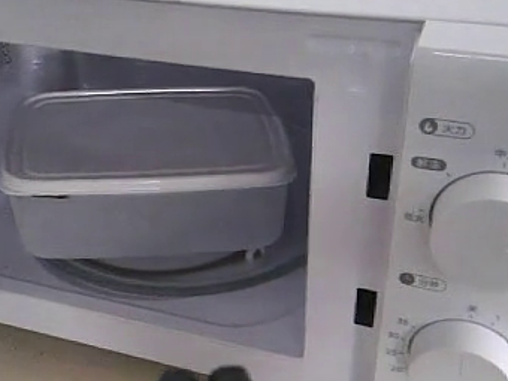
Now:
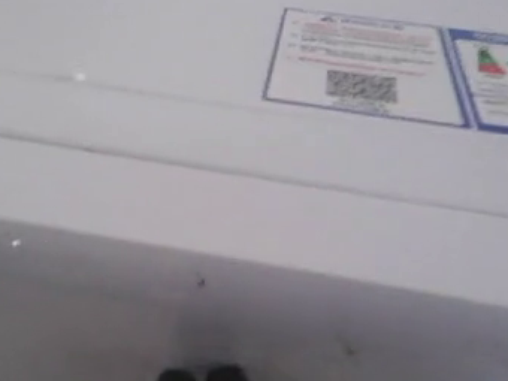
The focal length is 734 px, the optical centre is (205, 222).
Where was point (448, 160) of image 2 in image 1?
[335, 4]
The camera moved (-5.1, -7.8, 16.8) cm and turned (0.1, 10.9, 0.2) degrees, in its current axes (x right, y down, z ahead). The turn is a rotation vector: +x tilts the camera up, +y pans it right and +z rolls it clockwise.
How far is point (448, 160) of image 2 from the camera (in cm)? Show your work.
Match in image 1: (335, 4)
Lens distortion: small
With the camera's turn undone = (335, 4) rotated by (-0.1, -10.9, -0.2) degrees = (193, 8)
Shift in x = 193 − 448 = -255 px
Pixels from centre = 193 − 205 = -12 px
Depth = (focal length × move right − pixels from centre × move ahead) / shift = (734 × (-5.1) − (-12) × 16.8) / (-255) = (-3743.4 − (-201.6)) / (-255) = -3541.8 / (-255) = 13.9 cm
